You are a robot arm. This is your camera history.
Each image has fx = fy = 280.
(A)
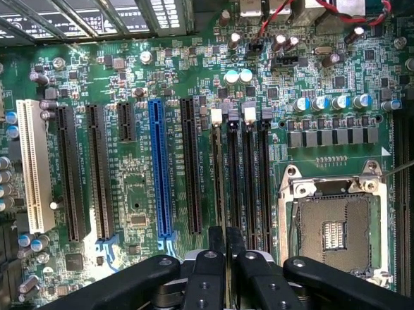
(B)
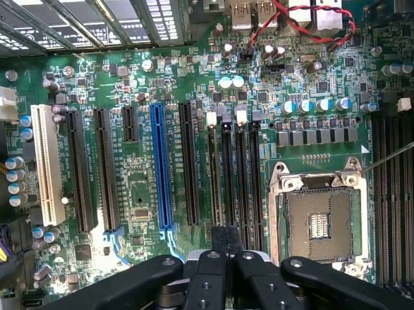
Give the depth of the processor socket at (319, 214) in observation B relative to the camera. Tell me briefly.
8.4 inches.
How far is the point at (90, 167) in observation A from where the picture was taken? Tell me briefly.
Depth: 7.5 inches.
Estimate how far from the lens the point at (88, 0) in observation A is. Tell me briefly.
It's 5.3 inches away.
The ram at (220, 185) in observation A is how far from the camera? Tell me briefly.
It's roughly 7.4 inches from the lens.
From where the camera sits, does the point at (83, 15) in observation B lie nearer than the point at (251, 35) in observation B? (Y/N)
Y
